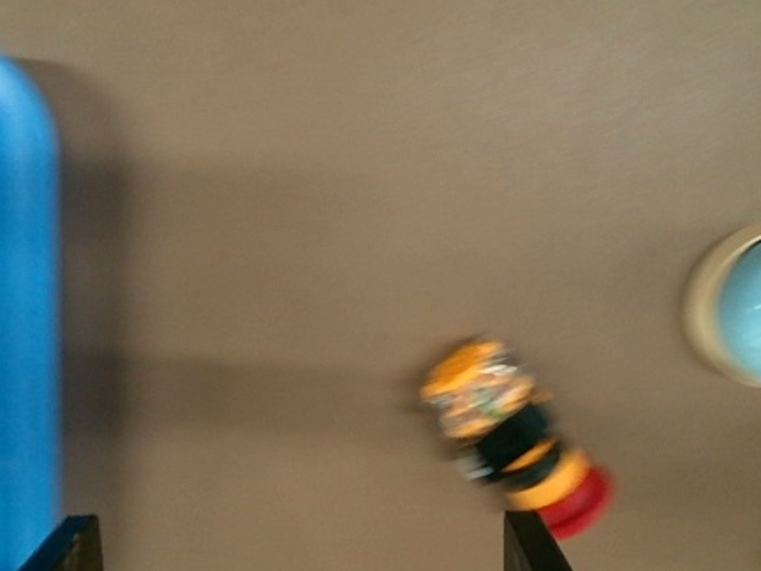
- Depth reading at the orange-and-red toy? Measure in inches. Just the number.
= 9.9
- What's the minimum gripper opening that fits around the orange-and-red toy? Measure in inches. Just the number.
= 1.5
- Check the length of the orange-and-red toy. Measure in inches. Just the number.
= 3.2
